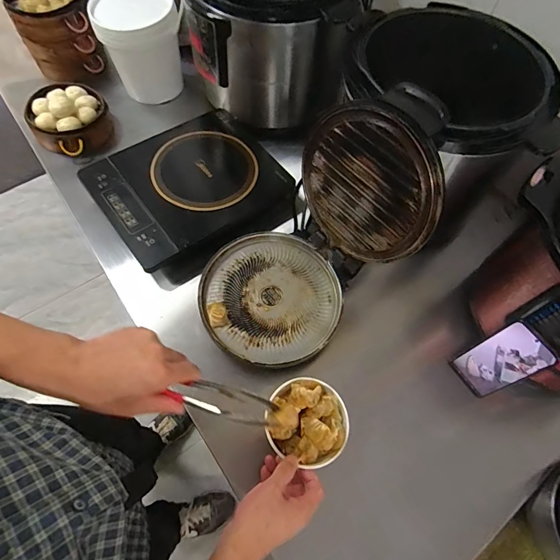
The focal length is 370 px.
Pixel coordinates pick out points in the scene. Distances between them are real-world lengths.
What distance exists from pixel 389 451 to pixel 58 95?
1005 mm

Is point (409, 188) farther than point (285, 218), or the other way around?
point (285, 218)

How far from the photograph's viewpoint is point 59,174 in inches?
31.76

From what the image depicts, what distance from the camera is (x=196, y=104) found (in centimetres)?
95.8

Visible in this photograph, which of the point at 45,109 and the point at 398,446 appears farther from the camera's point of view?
the point at 45,109

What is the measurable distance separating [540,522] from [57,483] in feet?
2.33

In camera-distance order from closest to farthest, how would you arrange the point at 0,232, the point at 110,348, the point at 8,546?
the point at 8,546
the point at 110,348
the point at 0,232

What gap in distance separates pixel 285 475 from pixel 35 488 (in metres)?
0.28

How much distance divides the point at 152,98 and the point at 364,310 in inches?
30.96

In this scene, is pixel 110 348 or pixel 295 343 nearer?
pixel 110 348

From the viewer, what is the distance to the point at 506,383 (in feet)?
1.88

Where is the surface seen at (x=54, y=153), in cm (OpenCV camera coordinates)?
(-50.0, -28.0, 81.1)

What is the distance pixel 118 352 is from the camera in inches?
15.04

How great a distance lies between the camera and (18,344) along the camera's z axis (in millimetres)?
344

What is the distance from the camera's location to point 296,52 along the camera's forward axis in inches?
27.62

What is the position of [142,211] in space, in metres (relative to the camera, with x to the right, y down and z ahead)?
(-0.260, -0.129, 0.693)

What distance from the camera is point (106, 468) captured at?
33.6cm

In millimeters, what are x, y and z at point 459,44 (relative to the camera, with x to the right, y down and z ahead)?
(329, -431, 671)

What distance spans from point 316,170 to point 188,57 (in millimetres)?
672

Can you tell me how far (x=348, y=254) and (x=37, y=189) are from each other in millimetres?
1704

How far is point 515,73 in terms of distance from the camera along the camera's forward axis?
26.83 inches

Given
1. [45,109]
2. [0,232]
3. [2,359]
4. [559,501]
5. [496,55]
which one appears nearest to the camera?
[2,359]

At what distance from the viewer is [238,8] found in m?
0.63
